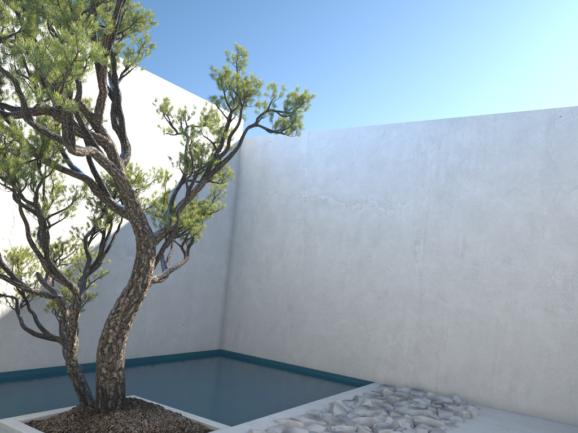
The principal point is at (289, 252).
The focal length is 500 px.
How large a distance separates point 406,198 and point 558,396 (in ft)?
7.55

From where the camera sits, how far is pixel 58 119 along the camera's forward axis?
2.82m

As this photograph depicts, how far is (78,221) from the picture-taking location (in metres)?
4.64

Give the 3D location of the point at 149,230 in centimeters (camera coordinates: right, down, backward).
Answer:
(-87, -14, -314)

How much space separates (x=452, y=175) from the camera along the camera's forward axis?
4.95m

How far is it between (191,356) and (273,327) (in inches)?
41.0

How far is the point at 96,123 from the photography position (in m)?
2.97

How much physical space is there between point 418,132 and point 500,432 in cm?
298

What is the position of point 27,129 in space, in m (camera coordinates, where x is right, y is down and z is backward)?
(-2.20, -1.04, -4.19)

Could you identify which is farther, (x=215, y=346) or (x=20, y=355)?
(x=215, y=346)

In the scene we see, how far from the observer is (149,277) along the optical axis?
3074 millimetres

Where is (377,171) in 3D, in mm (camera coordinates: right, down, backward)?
(957, -879, -5408)

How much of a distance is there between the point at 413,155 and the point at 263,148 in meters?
1.97

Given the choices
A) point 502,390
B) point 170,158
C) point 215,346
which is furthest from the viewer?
point 215,346

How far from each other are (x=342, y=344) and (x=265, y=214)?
1865 mm

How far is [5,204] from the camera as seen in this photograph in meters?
4.08

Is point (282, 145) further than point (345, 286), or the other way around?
point (282, 145)

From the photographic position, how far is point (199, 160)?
3.24m

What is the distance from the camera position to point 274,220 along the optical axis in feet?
20.0

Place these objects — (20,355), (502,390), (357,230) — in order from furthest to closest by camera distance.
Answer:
(357,230), (502,390), (20,355)

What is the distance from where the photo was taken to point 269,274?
239 inches

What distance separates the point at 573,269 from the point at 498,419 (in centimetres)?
145

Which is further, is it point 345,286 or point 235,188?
point 235,188
